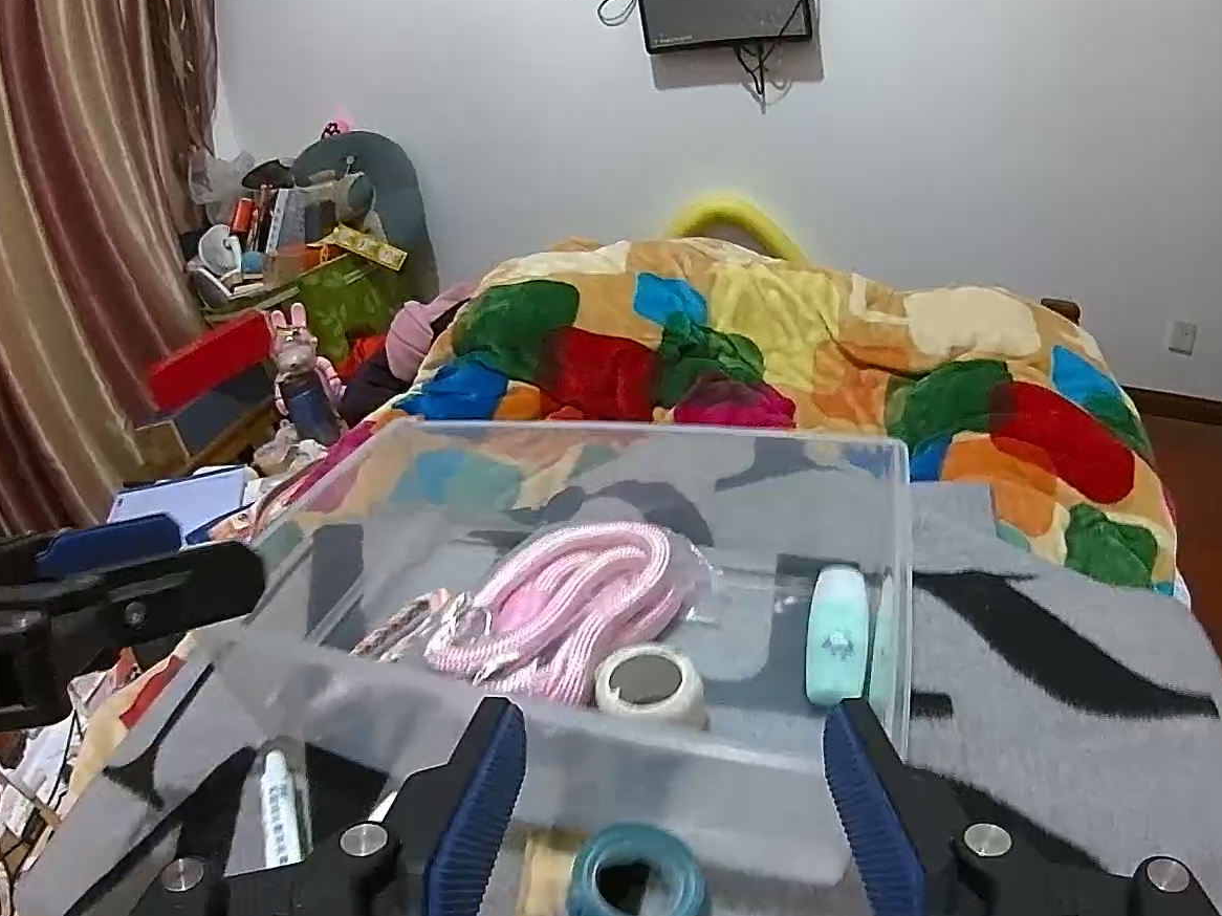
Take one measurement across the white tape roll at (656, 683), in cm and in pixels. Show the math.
Actual span: about 3.8 cm
Edges: (597, 674), (702, 689)
Span in pixels = sqrt((702 - 597)^2 + (689 - 674)^2) = 106 px
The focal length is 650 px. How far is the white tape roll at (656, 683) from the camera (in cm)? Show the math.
Depth = focal length * actual span / span in pixels = 650 * 3.8 / 106 = 23.3 cm
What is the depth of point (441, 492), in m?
0.336
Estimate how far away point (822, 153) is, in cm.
133.6
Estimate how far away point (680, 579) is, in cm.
28.4
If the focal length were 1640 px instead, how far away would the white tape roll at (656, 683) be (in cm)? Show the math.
Depth = focal length * actual span / span in pixels = 1640 * 3.8 / 106 = 58.8 cm
